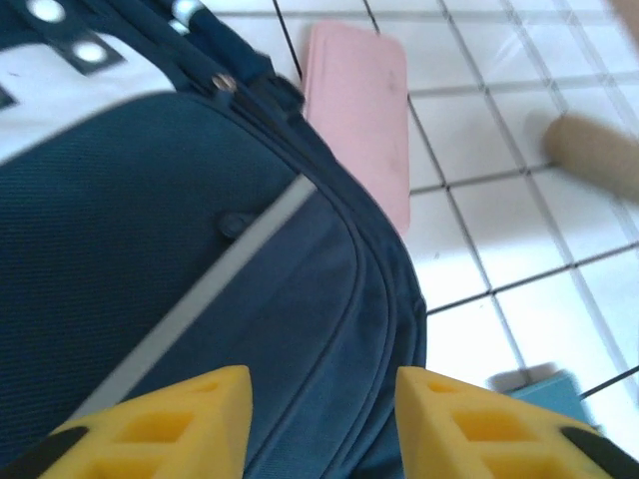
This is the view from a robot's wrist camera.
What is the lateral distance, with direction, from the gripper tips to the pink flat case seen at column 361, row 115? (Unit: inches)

right 1.3

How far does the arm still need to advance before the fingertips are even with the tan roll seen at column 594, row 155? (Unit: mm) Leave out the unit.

324

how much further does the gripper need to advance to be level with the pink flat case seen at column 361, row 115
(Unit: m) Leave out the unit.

0.260

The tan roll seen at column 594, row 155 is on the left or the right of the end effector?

right

